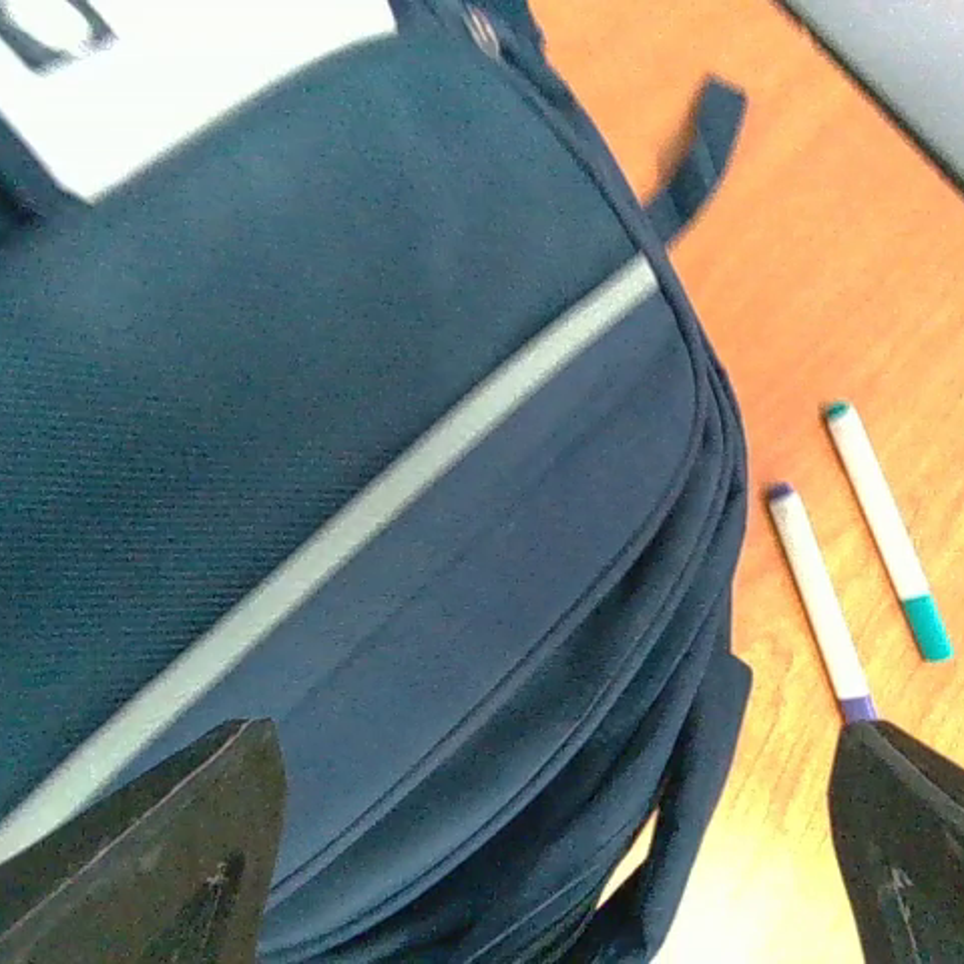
Would a gripper nudging the teal-capped marker at (x=882, y=527) straight to the image's closest side edge push it right or left?
Options: left | right
right

To measure how far the purple-capped marker at (x=816, y=605) is from the gripper, holding the tape's zero end at the gripper, which way would the tape run as seen from the camera, left or right?
Options: right | left
right

